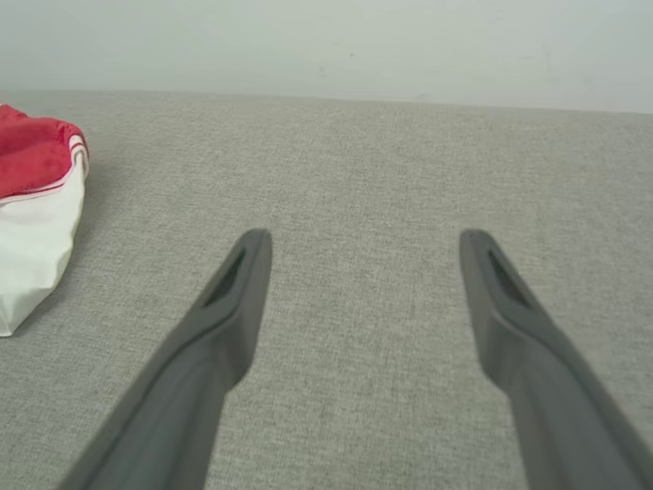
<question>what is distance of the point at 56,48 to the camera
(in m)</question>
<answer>I'd say 0.66 m.</answer>
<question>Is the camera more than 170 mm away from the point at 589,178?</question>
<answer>yes</answer>
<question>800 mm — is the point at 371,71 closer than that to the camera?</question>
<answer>yes</answer>
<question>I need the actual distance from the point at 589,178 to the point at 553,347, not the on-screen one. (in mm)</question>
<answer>Just about 266 mm.</answer>
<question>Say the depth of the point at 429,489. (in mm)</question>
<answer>177 mm or so.</answer>
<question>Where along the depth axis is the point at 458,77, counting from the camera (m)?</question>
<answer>Its depth is about 0.56 m.</answer>
